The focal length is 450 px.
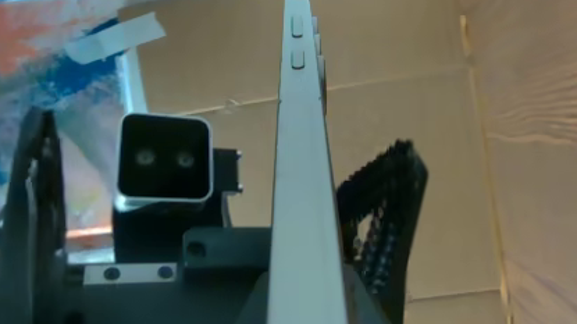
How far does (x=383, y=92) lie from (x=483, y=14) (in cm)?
19.4

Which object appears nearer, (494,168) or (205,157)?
(205,157)

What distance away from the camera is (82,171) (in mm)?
830

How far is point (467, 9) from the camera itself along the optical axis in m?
0.71

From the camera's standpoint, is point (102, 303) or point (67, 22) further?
point (67, 22)

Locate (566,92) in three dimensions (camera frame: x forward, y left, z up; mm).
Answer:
(448, -283, 71)

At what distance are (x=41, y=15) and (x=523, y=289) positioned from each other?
93.9 cm

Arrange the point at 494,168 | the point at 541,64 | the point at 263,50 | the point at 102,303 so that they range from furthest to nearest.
the point at 263,50
the point at 494,168
the point at 541,64
the point at 102,303

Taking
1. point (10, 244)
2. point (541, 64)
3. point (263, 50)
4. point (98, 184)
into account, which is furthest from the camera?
point (98, 184)

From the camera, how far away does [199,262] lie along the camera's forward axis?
171 mm

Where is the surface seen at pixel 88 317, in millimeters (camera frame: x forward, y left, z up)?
(151, 66, -51)

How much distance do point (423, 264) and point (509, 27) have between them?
40.2 centimetres

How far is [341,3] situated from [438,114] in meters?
0.25

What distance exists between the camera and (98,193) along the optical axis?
829mm

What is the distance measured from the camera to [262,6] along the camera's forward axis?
2.523 feet

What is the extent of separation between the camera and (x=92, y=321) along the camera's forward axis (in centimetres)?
15.1

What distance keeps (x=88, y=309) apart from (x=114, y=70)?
0.73m

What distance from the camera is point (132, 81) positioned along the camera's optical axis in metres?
0.81

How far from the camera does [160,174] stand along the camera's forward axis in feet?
0.66

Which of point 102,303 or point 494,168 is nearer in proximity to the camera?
point 102,303

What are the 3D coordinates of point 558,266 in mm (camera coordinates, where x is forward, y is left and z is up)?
(535, -322, -124)

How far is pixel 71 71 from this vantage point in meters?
0.82

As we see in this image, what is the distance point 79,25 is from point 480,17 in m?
0.69
